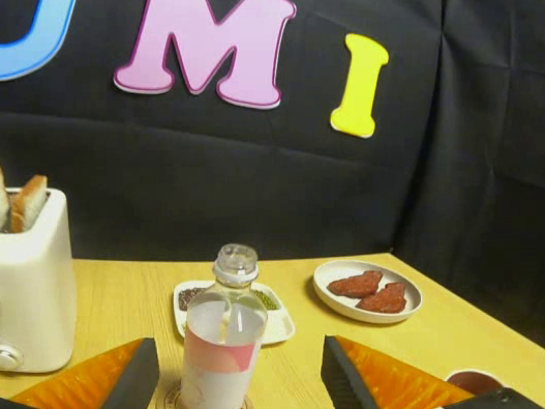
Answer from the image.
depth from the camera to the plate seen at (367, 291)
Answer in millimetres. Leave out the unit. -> 536
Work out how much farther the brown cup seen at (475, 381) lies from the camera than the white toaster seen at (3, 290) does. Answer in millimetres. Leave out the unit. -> 40
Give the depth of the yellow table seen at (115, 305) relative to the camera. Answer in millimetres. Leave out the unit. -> 393
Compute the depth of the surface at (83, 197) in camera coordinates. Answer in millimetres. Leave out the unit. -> 545
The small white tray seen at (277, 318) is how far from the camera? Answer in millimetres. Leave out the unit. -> 437
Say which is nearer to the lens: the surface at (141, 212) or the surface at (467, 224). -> surface at (141, 212)
